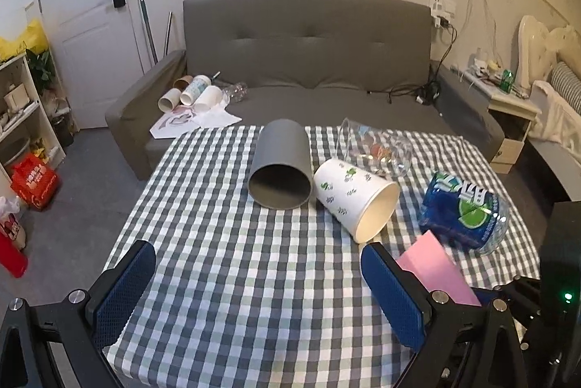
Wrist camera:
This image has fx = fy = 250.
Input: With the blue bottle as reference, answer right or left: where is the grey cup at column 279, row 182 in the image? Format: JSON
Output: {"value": "left"}
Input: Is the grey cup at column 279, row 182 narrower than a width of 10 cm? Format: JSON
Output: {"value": true}
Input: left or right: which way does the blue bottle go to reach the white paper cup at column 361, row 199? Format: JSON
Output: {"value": "left"}
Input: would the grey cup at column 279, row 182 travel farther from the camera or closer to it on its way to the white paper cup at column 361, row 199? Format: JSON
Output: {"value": "closer"}
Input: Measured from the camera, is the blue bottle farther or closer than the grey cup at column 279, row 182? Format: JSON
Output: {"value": "closer"}
